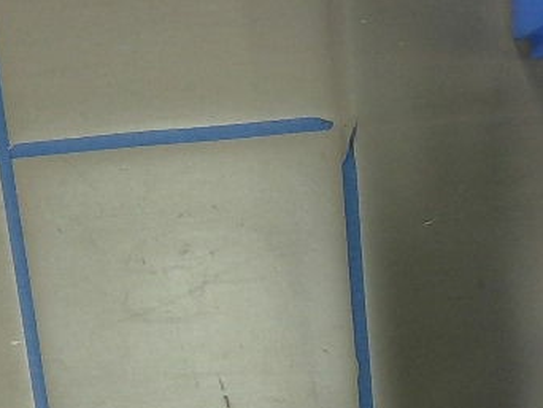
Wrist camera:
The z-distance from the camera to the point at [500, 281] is 51.4 centimetres.
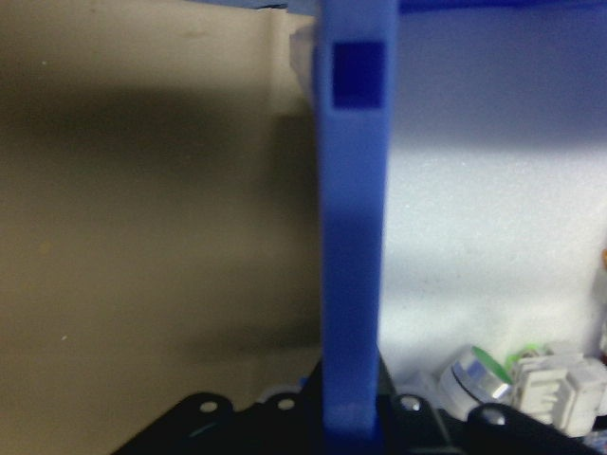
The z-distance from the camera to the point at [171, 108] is 28.2 centimetres.
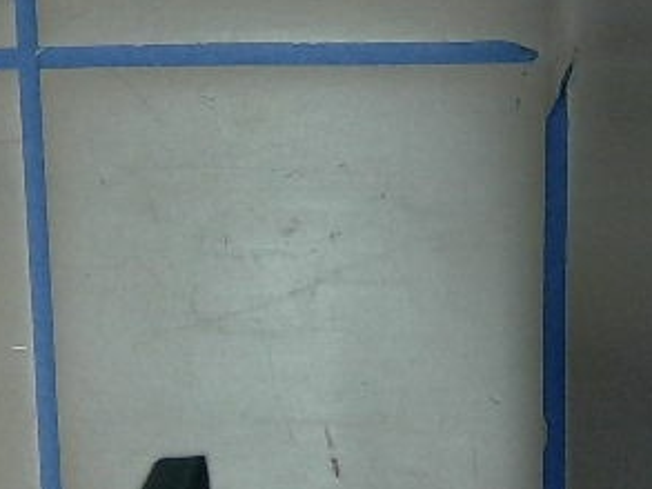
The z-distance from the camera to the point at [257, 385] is 50.2 centimetres.
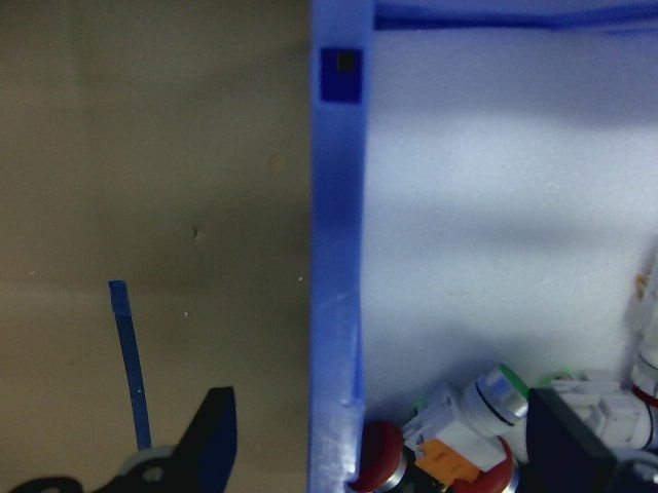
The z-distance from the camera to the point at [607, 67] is 21.4 centimetres.
